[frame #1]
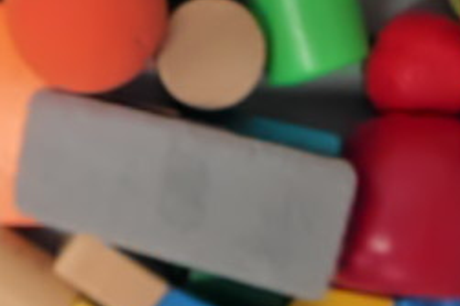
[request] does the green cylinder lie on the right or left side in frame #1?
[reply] right
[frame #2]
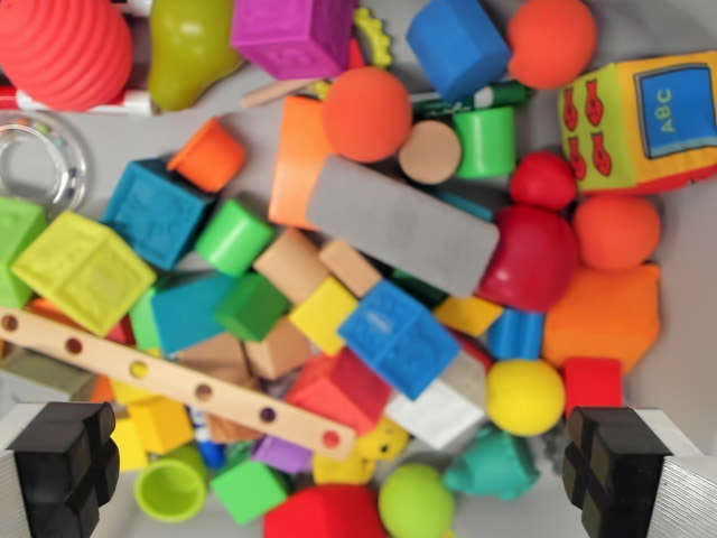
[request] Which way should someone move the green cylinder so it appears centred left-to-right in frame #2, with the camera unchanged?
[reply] left
